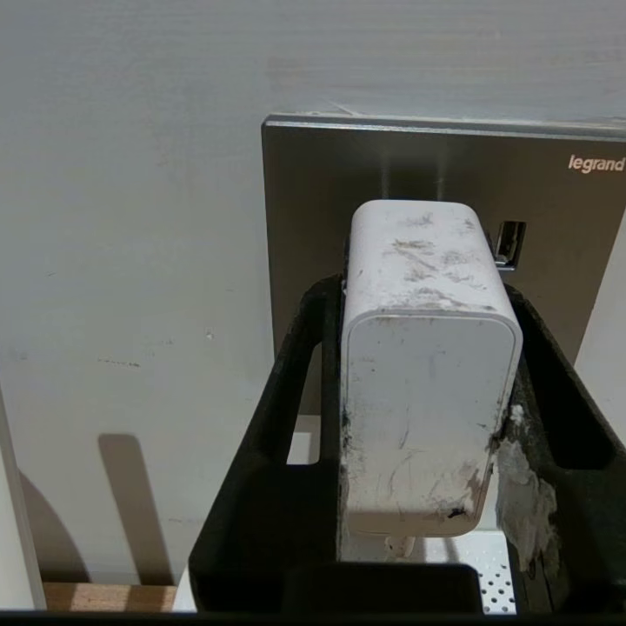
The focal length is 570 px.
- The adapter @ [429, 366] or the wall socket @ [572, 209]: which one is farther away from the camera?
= wall socket
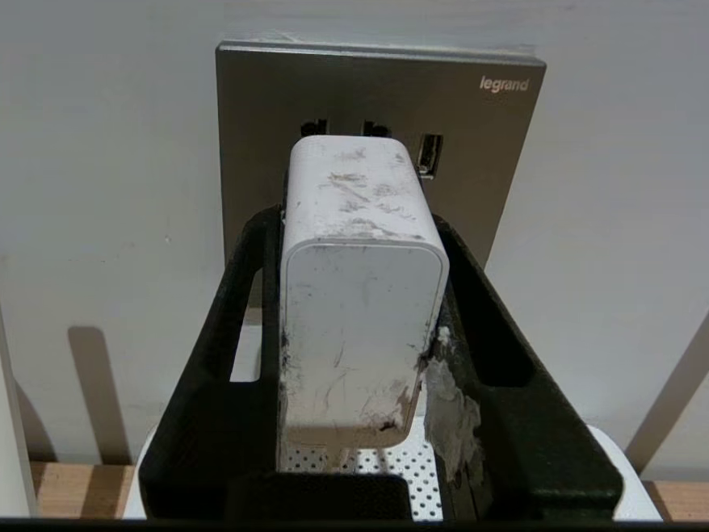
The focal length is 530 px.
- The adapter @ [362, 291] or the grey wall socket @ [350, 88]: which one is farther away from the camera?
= grey wall socket
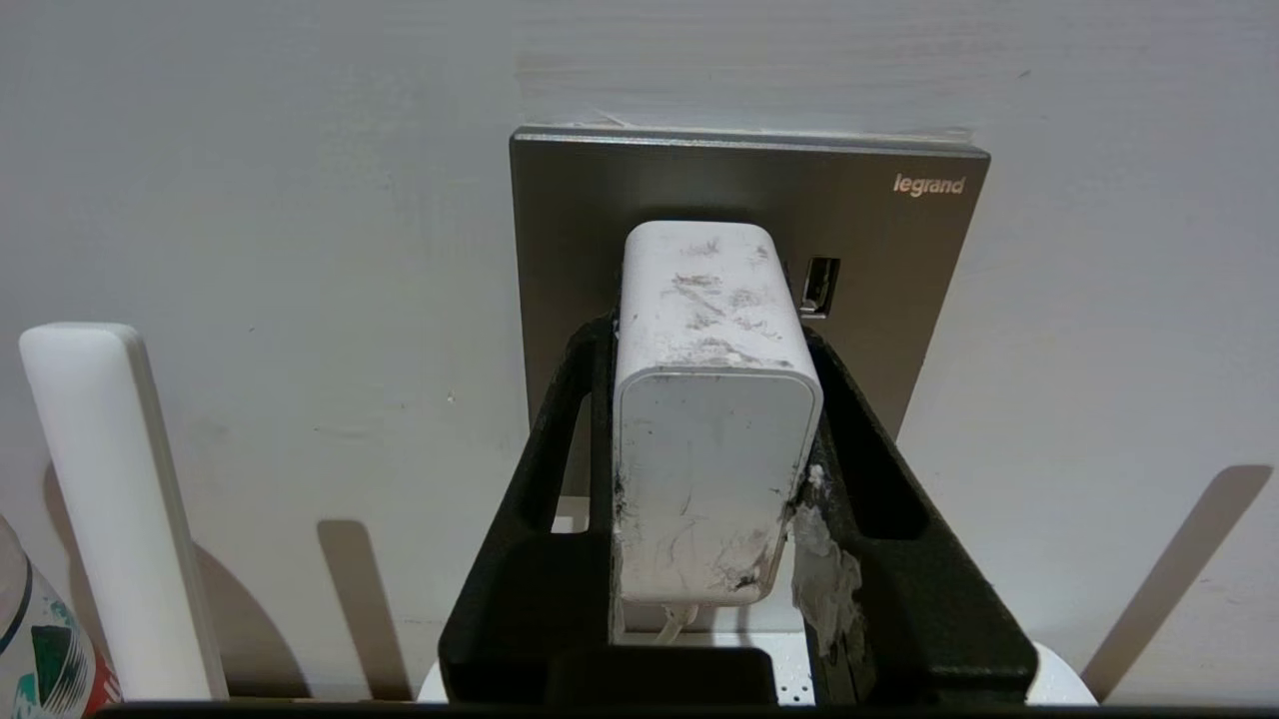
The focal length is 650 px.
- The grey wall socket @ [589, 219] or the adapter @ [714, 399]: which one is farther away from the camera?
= grey wall socket
